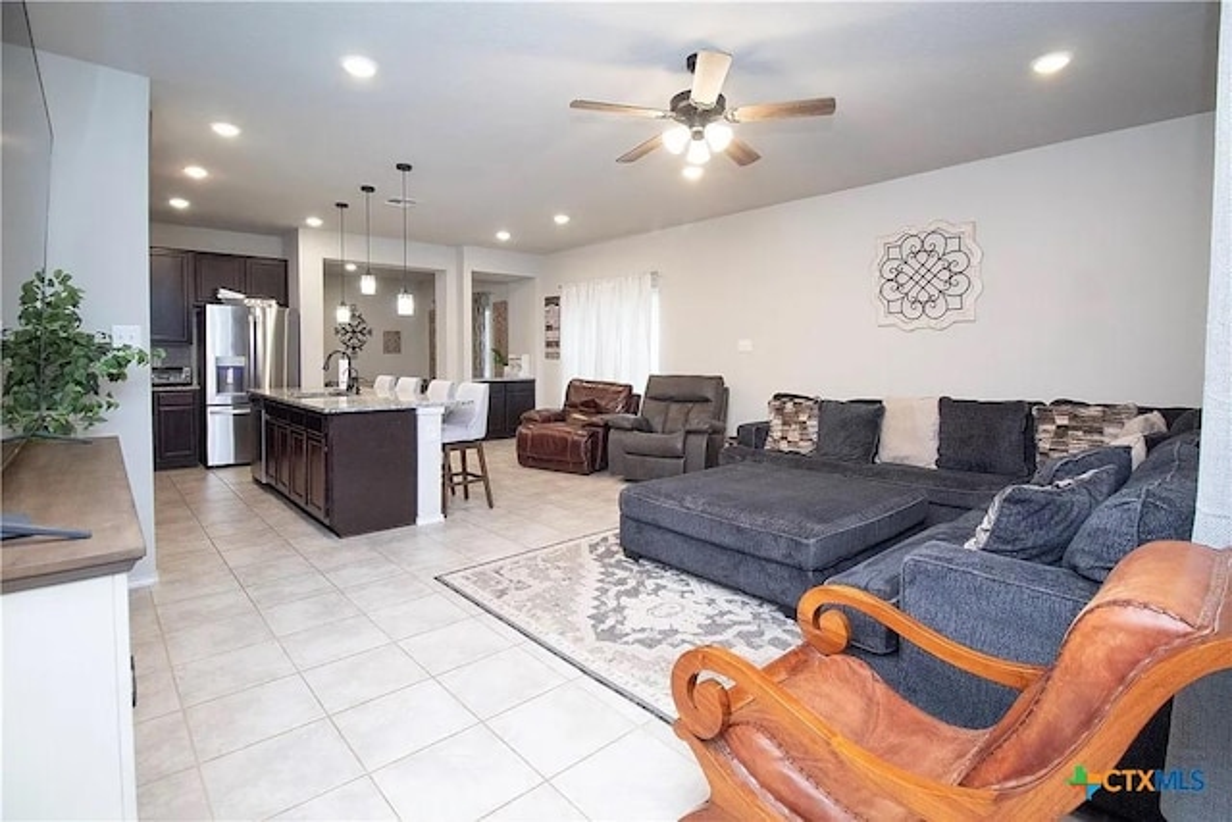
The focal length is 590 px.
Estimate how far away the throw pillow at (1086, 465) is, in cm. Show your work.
Edge pixels: (1039, 468), (1132, 469)
Real size ≈ 32.7 cm
Apparent size = √((1132 − 1039)² + (469 − 468)²) = 93 px
Depth = focal length × real size / apparent size = 590 × 32.7 / 93 = 207.5 cm
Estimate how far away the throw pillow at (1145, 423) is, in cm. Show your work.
Edge pixels: (1117, 434), (1167, 426)
Real size ≈ 27.2 cm
Apparent size = √((1167 − 1117)² + (434 − 426)²) = 51 px
Depth = focal length × real size / apparent size = 590 × 27.2 / 51 = 314.7 cm
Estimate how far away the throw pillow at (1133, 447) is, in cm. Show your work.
Edge pixels: (1113, 439), (1138, 467)
Real size ≈ 15.1 cm
Apparent size = √((1138 − 1113)² + (467 − 439)²) = 38 px
Depth = focal length × real size / apparent size = 590 × 15.1 / 38 = 234.4 cm
